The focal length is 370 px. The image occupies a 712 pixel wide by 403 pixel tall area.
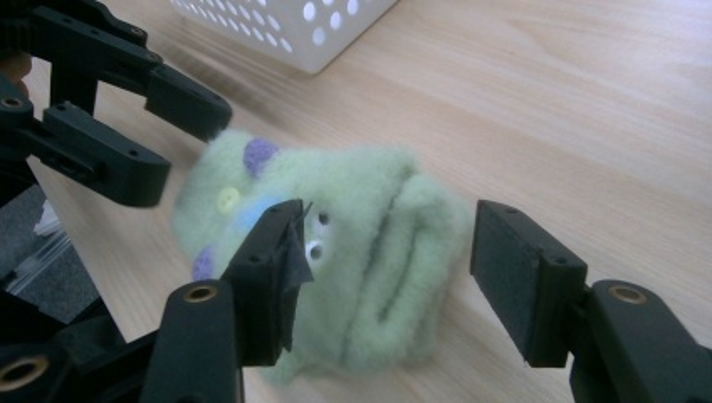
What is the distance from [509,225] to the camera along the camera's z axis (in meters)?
0.083

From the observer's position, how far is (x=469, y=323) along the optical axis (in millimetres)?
133

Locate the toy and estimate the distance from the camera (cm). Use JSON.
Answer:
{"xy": [361, 251], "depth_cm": 12.0}

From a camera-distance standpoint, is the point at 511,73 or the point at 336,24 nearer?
the point at 511,73

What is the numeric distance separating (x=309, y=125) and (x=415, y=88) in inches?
2.47

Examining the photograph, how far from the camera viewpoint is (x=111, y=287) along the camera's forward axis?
0.619ft

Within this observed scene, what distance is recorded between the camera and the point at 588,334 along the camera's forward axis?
0.217ft

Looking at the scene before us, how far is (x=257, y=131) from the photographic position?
0.220 meters

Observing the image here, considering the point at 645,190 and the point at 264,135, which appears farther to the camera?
the point at 264,135

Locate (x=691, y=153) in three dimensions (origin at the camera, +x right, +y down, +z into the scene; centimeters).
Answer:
(13.2, -1.9, 14.2)

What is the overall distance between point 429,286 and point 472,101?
0.349 feet

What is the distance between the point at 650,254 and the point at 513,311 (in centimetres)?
8.4

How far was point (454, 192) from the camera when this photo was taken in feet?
0.532

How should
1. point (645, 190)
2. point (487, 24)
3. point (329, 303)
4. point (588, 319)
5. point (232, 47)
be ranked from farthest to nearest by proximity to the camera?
point (232, 47) > point (487, 24) > point (645, 190) > point (329, 303) > point (588, 319)

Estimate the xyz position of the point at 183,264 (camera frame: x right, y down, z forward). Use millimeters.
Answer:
(-86, 32, 184)

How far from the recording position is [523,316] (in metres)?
0.076

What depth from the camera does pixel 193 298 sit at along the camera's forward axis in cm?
6.5

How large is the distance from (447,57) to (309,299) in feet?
0.524
